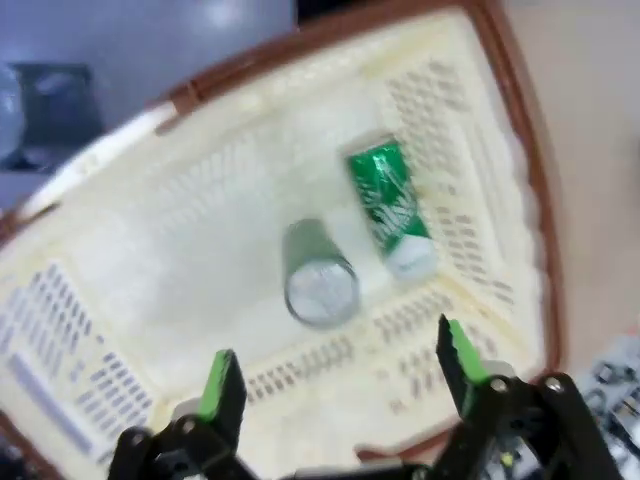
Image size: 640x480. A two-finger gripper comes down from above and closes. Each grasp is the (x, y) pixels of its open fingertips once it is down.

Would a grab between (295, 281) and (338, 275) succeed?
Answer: No

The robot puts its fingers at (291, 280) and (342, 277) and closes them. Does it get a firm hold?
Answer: No

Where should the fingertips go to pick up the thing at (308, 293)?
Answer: [[270, 291], [363, 262]]

